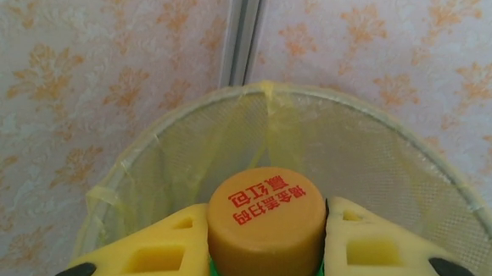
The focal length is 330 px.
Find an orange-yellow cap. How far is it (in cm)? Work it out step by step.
Position in the image: (265, 212)
Edge pixels: (208, 232), (324, 232)
Apparent size = 324 - 208 = 116 px
Real size ~ 2.6 cm
Distance = focal length * real size / apparent size = 330 * 2.6 / 116 = 7.4 cm
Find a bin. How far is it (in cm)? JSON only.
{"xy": [424, 149], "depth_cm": 26.8}
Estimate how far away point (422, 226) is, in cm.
27.1
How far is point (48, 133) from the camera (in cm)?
27.9
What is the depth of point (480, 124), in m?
0.384
